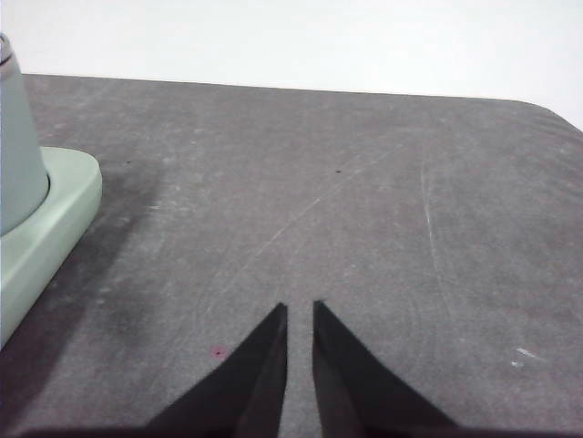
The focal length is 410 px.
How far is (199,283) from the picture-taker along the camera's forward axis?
29.6cm

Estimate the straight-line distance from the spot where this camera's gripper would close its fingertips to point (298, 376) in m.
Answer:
0.131

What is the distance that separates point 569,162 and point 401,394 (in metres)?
0.547

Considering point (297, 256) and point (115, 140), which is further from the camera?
point (115, 140)

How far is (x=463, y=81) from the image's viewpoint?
68.1 centimetres

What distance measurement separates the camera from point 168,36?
641 mm

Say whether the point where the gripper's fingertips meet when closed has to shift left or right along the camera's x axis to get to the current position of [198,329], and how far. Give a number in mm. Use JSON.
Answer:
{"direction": "left", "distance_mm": 65}

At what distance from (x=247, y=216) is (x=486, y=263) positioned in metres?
0.206

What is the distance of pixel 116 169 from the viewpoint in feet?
1.393

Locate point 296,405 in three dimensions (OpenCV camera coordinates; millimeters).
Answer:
(-1, 102, 223)

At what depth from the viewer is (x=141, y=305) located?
275mm

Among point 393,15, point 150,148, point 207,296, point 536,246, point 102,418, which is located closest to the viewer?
point 102,418

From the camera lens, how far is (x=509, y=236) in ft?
1.213

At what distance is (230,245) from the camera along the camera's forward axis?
1.097 feet

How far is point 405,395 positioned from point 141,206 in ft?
1.118

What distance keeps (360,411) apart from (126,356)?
0.211 metres

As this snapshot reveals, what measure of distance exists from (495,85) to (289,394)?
647mm

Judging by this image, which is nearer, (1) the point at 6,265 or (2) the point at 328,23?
(1) the point at 6,265

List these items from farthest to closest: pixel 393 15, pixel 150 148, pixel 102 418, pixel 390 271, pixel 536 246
pixel 393 15 > pixel 150 148 > pixel 536 246 > pixel 390 271 > pixel 102 418

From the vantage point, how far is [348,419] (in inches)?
2.93

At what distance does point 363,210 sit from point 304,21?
382mm

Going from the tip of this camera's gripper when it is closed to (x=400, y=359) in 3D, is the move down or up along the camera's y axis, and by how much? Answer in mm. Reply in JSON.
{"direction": "down", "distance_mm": 57}

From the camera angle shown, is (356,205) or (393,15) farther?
(393,15)

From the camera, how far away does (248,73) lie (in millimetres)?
672

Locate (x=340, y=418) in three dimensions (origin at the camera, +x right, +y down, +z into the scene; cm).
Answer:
(0.8, 4.0, 8.3)

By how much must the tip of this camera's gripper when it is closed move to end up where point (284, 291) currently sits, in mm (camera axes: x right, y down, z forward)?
(-11, 23, 171)

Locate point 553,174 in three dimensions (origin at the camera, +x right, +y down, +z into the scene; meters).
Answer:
(0.295, -0.050, 0.479)
